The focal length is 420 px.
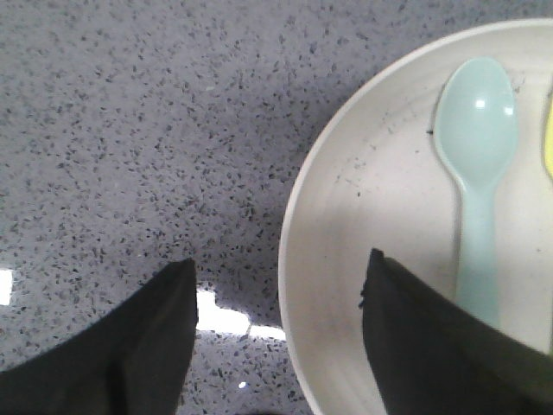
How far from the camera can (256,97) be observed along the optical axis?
20.1 cm

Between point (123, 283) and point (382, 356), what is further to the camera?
point (123, 283)

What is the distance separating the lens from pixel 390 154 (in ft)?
0.62

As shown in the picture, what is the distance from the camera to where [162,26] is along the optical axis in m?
0.21

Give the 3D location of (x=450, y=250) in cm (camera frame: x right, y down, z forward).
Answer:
(7.5, 2.7, 18.4)

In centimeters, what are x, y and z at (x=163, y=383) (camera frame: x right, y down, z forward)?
(-2.4, 4.1, 8.9)

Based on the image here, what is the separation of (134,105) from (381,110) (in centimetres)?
11.7

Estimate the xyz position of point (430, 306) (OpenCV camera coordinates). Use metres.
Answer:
(0.032, 0.024, 0.088)

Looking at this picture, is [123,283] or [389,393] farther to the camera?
[123,283]

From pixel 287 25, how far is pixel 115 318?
16.3cm

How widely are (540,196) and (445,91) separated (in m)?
0.06

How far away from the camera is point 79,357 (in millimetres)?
70

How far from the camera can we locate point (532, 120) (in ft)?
0.61

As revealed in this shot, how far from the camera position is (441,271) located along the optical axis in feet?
0.60

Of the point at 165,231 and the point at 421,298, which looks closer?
the point at 421,298

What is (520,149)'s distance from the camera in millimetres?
186

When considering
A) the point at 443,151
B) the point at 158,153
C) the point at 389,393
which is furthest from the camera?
the point at 158,153

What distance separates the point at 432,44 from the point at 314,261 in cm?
10.2

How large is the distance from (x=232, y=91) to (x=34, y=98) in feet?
0.33

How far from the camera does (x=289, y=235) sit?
0.17m

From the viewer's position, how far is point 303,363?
16.1cm

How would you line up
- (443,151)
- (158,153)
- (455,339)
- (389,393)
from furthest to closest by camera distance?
(158,153) → (443,151) → (389,393) → (455,339)

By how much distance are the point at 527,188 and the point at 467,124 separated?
3.8 cm
